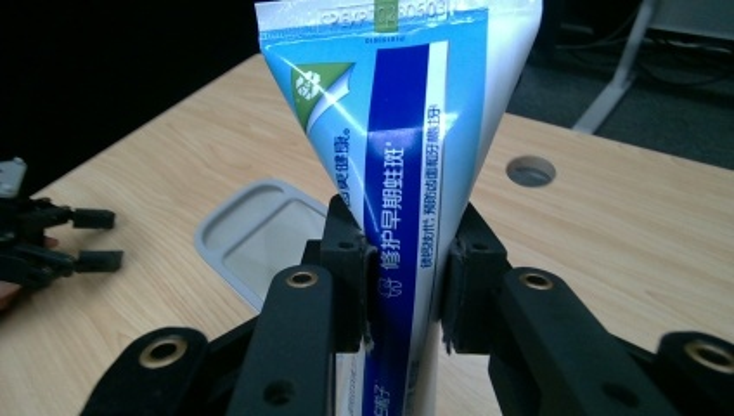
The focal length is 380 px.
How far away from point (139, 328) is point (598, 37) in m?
2.103

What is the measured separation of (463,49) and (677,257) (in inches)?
13.47

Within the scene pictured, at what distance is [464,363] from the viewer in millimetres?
282

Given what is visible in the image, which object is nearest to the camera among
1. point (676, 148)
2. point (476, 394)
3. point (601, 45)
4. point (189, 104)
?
point (476, 394)

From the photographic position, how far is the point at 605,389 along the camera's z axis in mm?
49

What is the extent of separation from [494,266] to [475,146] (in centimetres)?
2.5

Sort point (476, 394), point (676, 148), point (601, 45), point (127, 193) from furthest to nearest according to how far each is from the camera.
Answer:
1. point (601, 45)
2. point (676, 148)
3. point (127, 193)
4. point (476, 394)

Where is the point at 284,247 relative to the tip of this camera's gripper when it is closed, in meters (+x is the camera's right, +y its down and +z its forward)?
(-0.066, 0.021, 0.150)

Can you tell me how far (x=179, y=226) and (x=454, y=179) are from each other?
0.421 meters

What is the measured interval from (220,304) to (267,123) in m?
0.279

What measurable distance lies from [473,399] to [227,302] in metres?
0.228

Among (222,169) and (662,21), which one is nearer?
(222,169)

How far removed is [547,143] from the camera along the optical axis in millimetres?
421

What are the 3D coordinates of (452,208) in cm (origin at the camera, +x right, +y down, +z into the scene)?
(1.8, 0.0, 8.0)

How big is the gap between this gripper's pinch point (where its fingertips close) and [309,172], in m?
0.353

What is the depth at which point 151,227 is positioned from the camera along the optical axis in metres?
0.435

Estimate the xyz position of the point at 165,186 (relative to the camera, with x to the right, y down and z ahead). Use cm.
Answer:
(-25.8, -2.7, 48.1)

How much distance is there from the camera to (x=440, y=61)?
2.93 inches

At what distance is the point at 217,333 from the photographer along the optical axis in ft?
1.087

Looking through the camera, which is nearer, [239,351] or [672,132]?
[239,351]

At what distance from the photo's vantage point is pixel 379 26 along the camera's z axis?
77 mm

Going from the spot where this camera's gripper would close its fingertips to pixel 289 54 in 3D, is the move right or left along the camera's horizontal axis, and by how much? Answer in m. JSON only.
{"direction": "left", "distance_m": 0.025}

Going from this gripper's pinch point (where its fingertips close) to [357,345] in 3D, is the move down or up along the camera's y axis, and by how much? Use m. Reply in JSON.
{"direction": "down", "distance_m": 0.024}

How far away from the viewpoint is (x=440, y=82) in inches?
2.94

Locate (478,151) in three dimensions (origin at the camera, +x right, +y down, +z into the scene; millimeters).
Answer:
(24, -12, 79)

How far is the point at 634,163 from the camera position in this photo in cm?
38.2
